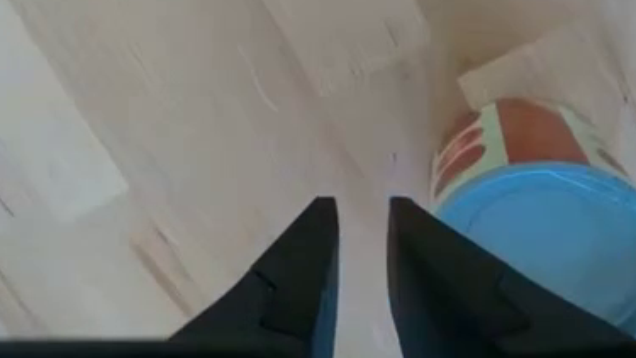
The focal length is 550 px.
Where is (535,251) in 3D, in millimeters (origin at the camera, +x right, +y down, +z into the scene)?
(58, 19, 148)

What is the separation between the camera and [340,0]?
7.30 inches

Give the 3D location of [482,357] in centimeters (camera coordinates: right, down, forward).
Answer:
(2.0, 2.2, 6.9)

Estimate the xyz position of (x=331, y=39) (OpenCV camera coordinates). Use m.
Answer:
(0.005, -0.050, 0.192)

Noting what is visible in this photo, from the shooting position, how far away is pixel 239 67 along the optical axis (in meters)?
0.204

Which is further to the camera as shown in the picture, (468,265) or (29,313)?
(29,313)

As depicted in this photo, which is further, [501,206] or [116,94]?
[116,94]

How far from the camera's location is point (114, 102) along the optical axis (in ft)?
0.731

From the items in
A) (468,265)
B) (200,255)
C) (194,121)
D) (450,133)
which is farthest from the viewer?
(200,255)

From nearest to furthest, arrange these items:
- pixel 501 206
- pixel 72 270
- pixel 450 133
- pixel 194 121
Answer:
pixel 501 206 < pixel 450 133 < pixel 194 121 < pixel 72 270

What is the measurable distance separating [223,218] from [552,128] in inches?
5.28

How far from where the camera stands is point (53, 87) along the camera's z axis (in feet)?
0.744

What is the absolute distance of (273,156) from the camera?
0.708 ft

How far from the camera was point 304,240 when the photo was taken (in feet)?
0.273

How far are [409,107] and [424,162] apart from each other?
0.84 inches

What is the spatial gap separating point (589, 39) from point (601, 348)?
0.501ft

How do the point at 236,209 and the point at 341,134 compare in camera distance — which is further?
the point at 236,209

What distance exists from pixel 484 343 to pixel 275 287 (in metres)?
0.026

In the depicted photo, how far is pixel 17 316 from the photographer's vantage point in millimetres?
287

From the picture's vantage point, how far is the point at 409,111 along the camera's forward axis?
0.196 metres

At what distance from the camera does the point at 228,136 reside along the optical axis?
217mm

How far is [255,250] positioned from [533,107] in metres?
0.125

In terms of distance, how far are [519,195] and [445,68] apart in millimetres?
62
